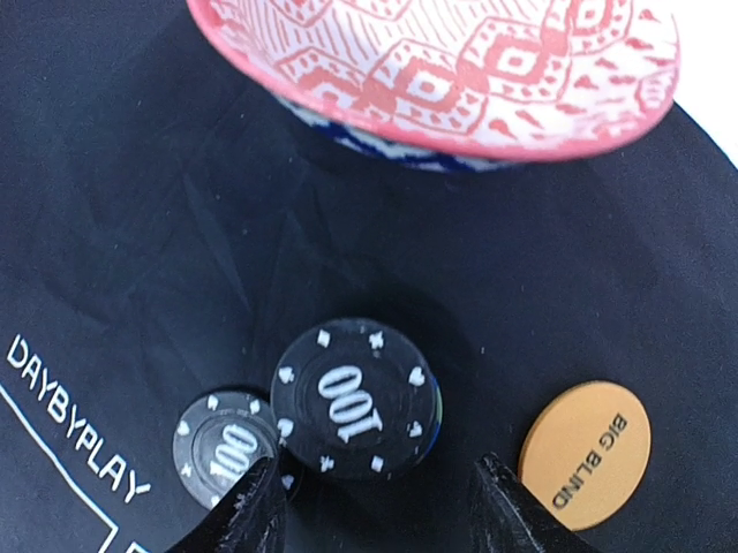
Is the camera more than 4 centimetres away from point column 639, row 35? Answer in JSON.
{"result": true}
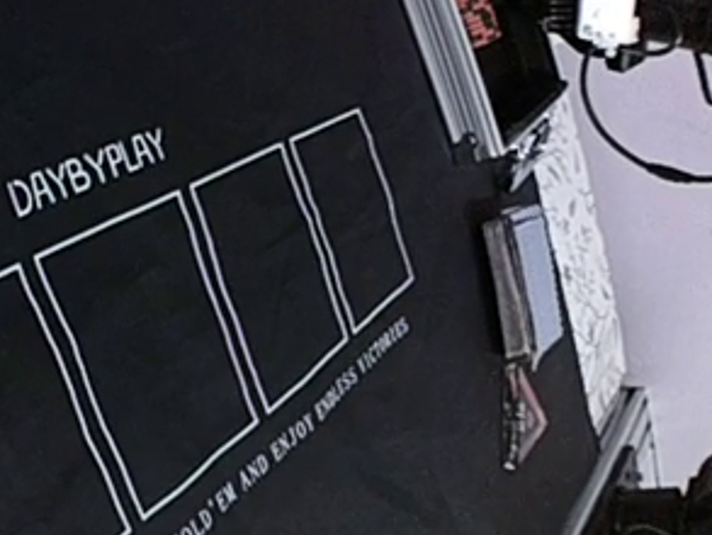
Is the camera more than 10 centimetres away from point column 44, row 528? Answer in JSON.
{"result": true}
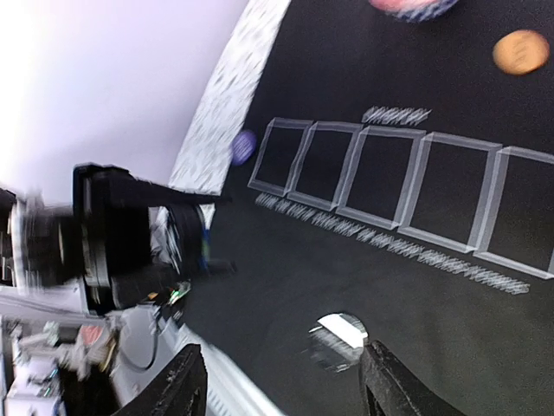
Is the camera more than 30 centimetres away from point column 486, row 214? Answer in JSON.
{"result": false}
